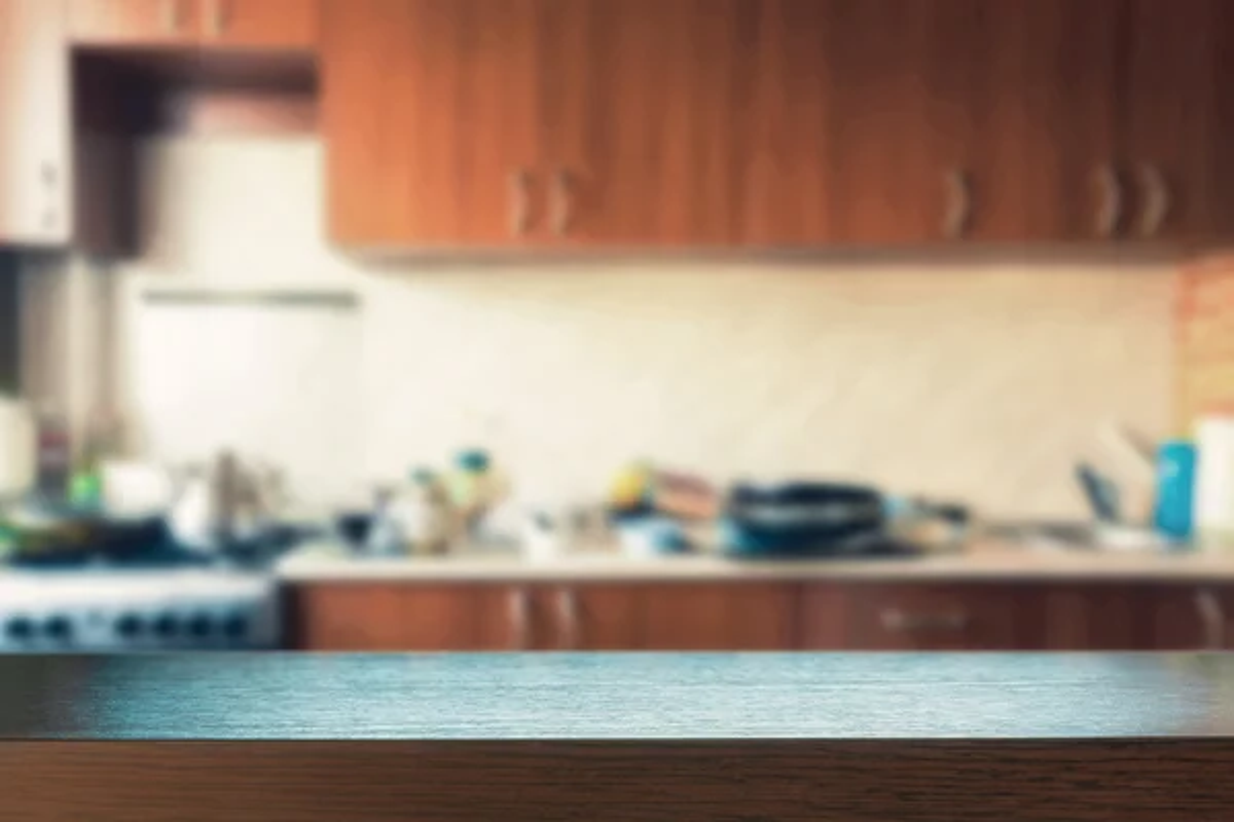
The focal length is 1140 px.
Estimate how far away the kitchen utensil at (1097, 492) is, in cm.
274.8
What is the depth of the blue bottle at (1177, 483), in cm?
264.6
